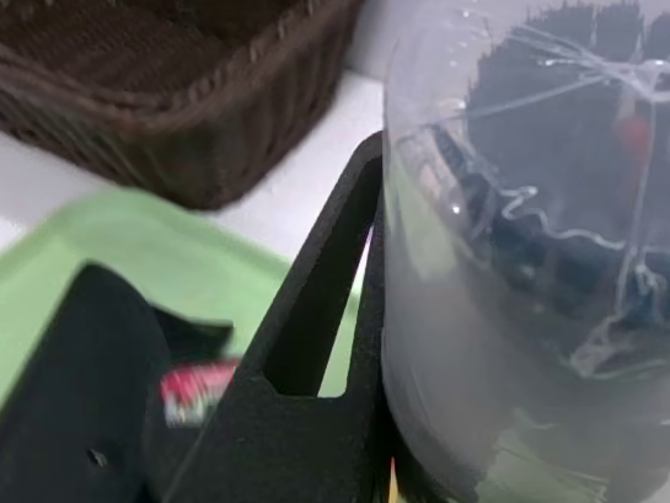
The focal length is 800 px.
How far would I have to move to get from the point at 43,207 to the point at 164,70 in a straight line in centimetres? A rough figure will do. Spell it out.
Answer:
twelve centimetres
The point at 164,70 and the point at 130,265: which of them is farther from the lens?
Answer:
the point at 164,70
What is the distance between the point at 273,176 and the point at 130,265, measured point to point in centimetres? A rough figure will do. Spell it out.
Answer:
nine centimetres
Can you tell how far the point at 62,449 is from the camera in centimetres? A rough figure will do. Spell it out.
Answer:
thirty-two centimetres
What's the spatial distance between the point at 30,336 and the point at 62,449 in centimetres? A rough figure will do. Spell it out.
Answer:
ten centimetres
